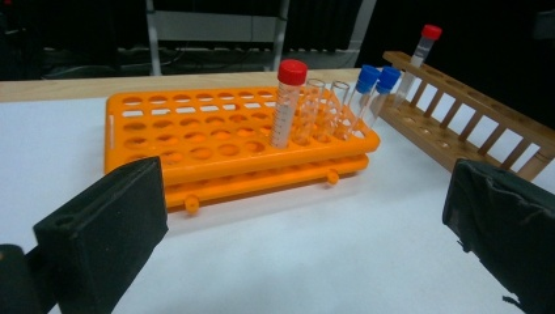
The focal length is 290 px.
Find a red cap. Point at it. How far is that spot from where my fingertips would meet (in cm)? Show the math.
Where the fingertips would meet: at (301, 176), depth ≈ 11.4 cm
Red cap: at (293, 68), depth ≈ 20.1 cm
Ahead = object depth - fingertip depth = 20.1 - 11.4 = 8.7 cm
Right of the fingertips ≈ 0.2 cm
Down from the fingertips ≈ -7.1 cm
Distance = √(ahead² + right² + down²) = √(8.7² + 0.2² + (-7.1)²) = 11.2 cm
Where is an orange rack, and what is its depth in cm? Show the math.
Pixel: (203, 127)
Edge pixels: (105, 154), (379, 143)
Size in the image = √((379 - 105)² + (154 - 143)²) = 274 px
Actual size ≈ 23.9 cm
Distance from the camera = focal length · actual size / size in the image = 290 · 23.9 / 274 = 25.3 cm
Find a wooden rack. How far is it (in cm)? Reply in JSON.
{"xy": [445, 144], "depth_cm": 36.9}
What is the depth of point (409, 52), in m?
1.25
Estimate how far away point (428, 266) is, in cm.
23.4
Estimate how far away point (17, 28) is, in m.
1.33
